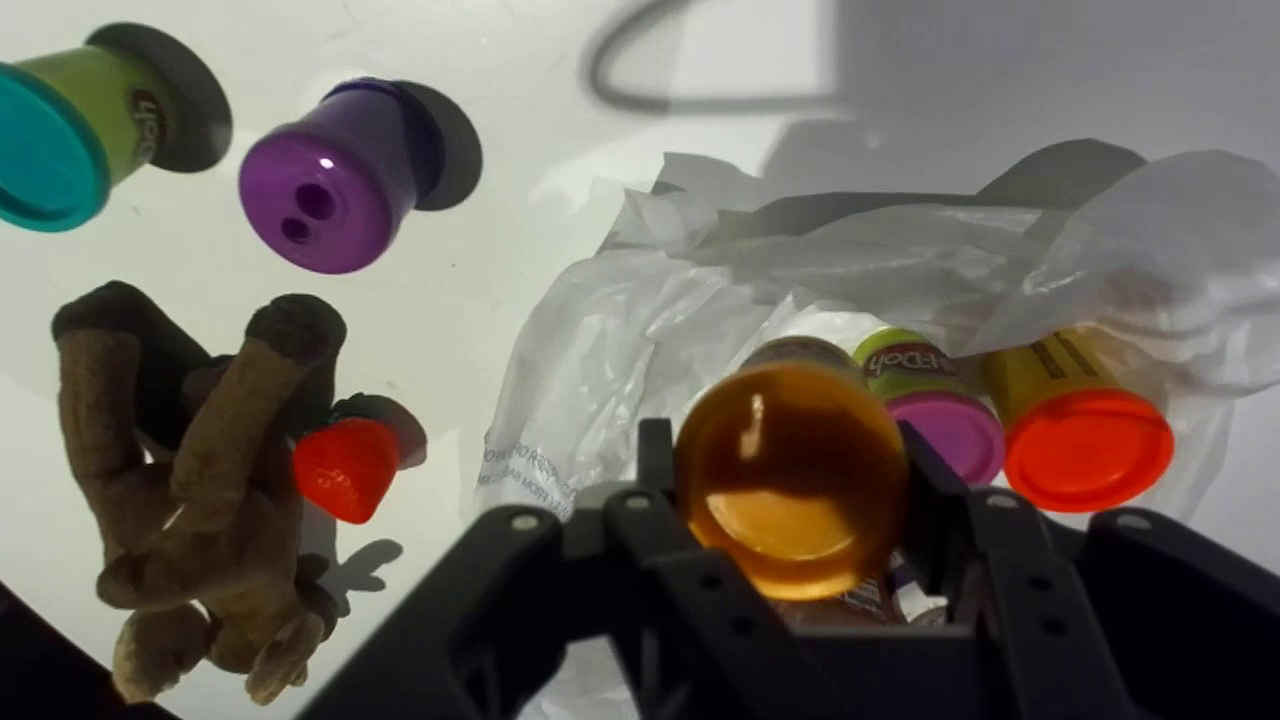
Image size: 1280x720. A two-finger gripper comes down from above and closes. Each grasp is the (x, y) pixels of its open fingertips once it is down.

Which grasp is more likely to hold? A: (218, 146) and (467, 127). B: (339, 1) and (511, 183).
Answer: A

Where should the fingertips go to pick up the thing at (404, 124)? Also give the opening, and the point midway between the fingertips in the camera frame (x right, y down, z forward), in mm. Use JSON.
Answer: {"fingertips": [[265, 85], [431, 247]], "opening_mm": 68, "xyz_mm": [-94, -62, 237]}

